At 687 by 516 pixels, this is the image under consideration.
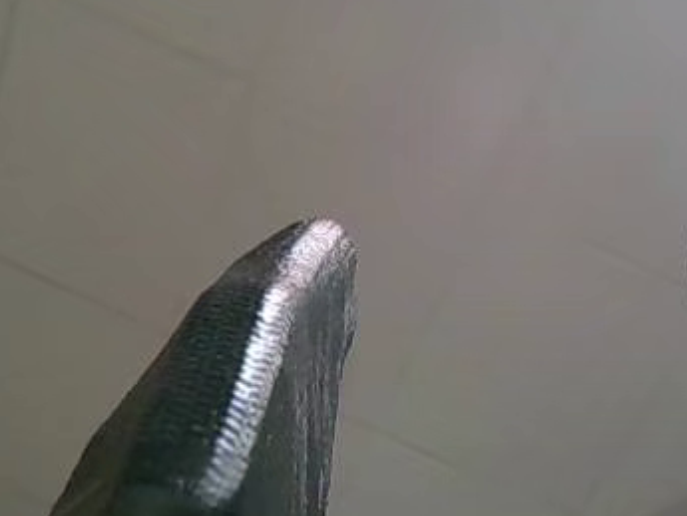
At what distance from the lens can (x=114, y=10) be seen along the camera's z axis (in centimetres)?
60.5

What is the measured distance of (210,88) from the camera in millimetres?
607

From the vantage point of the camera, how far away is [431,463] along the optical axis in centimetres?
68.1

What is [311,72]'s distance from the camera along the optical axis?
1.906 feet

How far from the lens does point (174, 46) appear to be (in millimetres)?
602

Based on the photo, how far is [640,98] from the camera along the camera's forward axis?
52.7cm

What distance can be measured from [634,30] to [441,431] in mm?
350

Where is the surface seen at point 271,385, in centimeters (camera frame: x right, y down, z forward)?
(-0.5, 1.0, 6.7)

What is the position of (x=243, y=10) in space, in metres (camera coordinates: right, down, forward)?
(-0.070, -0.176, 0.577)

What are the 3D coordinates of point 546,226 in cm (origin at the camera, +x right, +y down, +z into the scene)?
(14.8, -2.3, 57.7)

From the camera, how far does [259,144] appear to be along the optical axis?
613 millimetres

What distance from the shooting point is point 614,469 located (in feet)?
2.093

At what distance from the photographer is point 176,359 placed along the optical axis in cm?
6.9
